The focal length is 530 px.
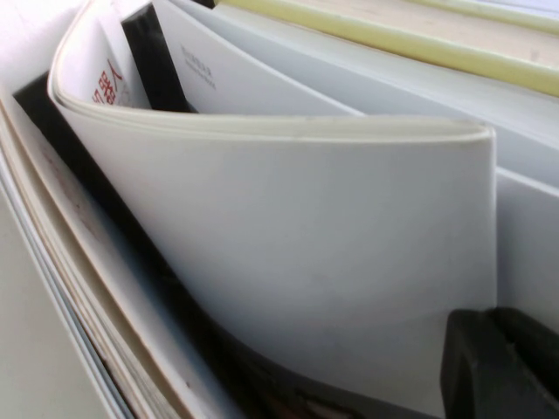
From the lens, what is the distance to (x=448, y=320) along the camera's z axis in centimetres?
11.3

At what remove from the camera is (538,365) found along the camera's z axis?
3.56 inches

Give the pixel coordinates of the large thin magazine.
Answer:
[288,261]

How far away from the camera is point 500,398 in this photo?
79 mm

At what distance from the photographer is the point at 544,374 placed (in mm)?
88

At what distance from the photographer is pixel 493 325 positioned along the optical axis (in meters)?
0.104

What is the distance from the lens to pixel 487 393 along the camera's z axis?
0.266ft
